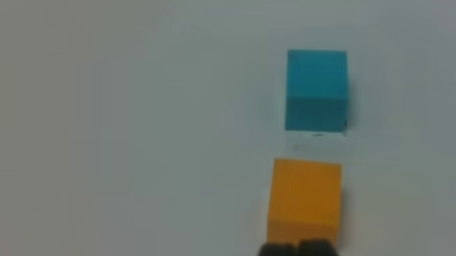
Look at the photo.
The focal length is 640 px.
Q: Give me the width of the loose light blue cube @ (316, 89), please. In mm, please. Answer in JSON.
A: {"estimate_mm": 40}
Q: Any idea how far the loose orange cube @ (304, 200) is from the loose light blue cube @ (316, 89) in mm? Answer in JSON.
A: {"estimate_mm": 80}
Q: Give me the depth of the loose orange cube @ (304, 200). In mm, please. Answer in JSON.
A: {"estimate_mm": 361}
